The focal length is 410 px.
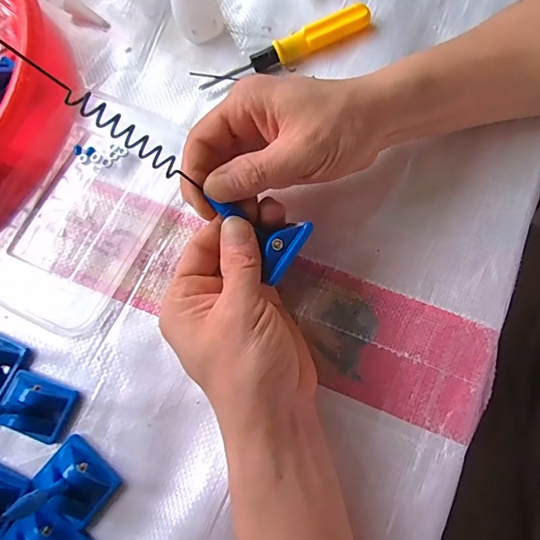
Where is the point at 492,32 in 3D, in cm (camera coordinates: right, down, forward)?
(13.9, -14.9, 23.3)

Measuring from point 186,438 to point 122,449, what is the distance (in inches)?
1.60

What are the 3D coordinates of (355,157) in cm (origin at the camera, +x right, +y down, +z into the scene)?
(5.0, -6.5, 23.3)

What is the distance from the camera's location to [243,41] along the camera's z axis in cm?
34.1

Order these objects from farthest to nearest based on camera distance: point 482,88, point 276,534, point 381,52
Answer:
point 381,52, point 482,88, point 276,534

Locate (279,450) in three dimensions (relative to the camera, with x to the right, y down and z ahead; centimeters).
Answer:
(0.6, 9.0, 21.6)

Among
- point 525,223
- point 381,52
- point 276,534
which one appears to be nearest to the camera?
point 276,534

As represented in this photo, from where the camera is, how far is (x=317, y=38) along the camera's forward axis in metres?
0.31

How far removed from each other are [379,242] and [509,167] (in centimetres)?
11.2

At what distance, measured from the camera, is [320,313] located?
28.0 centimetres

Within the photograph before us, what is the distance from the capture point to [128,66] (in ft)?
1.16

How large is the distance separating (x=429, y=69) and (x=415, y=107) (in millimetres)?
23

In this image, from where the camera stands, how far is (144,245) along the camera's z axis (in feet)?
1.03

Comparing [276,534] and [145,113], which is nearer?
[276,534]

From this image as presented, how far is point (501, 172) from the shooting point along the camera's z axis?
0.911 feet

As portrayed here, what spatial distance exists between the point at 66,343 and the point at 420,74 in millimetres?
290

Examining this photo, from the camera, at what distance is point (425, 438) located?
0.25 meters

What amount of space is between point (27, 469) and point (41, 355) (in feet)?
0.23

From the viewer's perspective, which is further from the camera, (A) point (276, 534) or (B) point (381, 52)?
(B) point (381, 52)

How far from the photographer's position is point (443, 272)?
0.890ft

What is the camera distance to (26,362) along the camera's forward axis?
314 millimetres

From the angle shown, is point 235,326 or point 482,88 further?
point 482,88

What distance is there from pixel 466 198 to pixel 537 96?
0.264 feet
